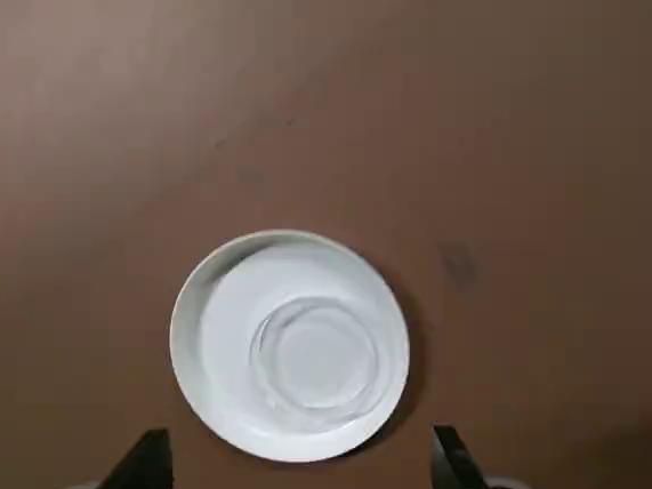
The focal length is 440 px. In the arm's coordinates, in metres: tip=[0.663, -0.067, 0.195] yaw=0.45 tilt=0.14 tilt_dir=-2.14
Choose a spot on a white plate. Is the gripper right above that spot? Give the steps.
White plate: pixel (290, 339)
Spot straight below the gripper: (347, 303)
Error right in the image ≈ -0.044 m
Error up in the image ≈ -0.032 m
Image right, in the arm's axes = (cos(yaw), sin(yaw)) = (cos(0.45), sin(0.45)) = (0.900, 0.435)
Image up, in the arm's axes = (-sin(yaw), cos(yaw)) = (-0.435, 0.900)
Move = error right × image right + error up × image up = -0.044 × (0.900, 0.435) + (-0.032) × (-0.435, 0.900) = (-0.026, -0.048) m
Goal = tip + move = (0.663, -0.067) + (-0.026, -0.048) = (0.637, -0.115) m
Distance to move = √((-0.026)² + (-0.048)²) = 0.055 m
Lined up (within 0.02 m)? 0.055 ≥ 0.02, so no
